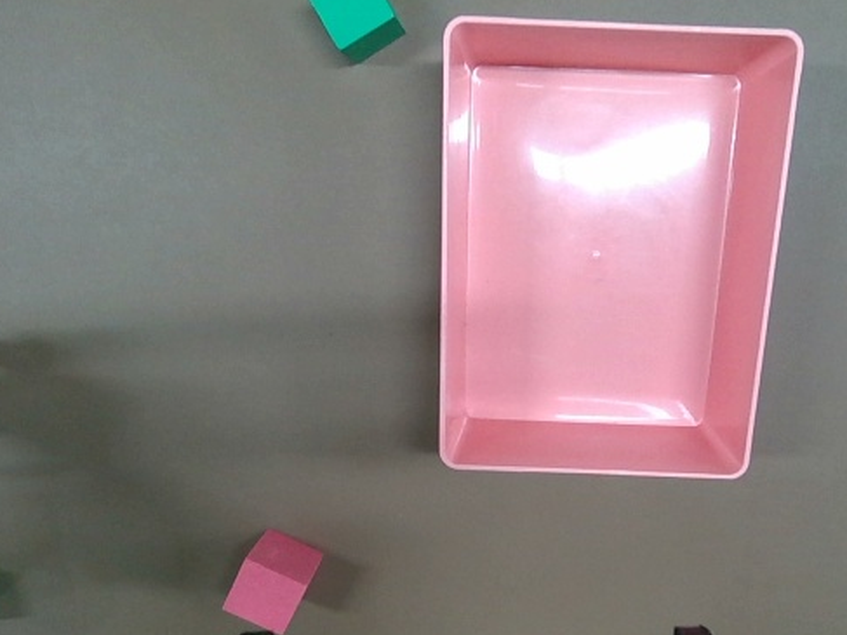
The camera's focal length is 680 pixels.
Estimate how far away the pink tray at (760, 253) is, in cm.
49.3
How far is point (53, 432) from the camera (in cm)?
63.2
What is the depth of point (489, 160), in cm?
56.0
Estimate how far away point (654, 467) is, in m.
0.543
